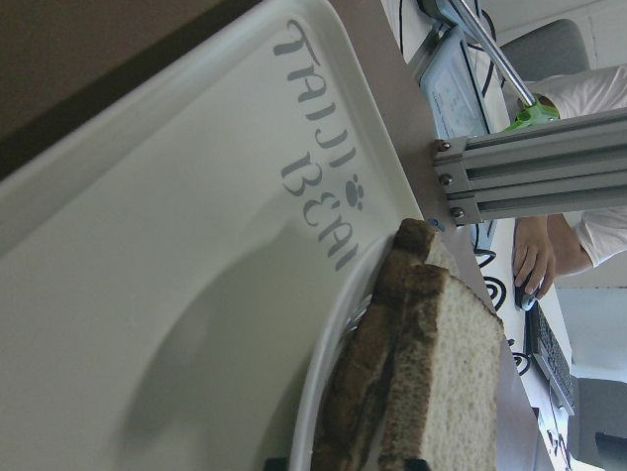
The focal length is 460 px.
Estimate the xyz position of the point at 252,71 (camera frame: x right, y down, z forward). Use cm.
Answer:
(-2.6, -6.9, 19.5)

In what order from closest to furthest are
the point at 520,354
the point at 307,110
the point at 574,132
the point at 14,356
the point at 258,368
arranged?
the point at 14,356, the point at 258,368, the point at 307,110, the point at 574,132, the point at 520,354

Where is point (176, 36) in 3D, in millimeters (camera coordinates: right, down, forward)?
(-50, -73, 169)

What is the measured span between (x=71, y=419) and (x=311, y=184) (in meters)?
0.141

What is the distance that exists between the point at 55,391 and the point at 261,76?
14.2 cm

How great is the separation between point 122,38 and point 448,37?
1.552ft

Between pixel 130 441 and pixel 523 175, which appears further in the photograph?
pixel 523 175

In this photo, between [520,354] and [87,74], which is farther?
[520,354]

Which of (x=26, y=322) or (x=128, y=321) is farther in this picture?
(x=128, y=321)

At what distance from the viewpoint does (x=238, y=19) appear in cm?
19.1

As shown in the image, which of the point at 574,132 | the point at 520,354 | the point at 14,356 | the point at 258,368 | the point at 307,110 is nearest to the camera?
the point at 14,356

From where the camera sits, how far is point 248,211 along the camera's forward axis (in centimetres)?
18.9

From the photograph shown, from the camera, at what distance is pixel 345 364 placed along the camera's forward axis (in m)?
0.166

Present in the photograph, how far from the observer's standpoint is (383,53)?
30.3 cm

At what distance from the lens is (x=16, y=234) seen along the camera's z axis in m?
0.120

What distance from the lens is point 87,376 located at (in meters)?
0.133

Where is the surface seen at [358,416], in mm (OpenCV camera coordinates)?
(15, 61, 155)

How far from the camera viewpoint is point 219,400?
6.72 inches

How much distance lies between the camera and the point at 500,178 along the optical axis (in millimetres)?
353

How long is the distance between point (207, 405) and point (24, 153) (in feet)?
0.334

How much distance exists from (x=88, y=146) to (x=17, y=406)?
7.4 centimetres

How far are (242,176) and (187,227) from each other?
3.5cm

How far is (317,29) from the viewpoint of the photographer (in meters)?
0.234
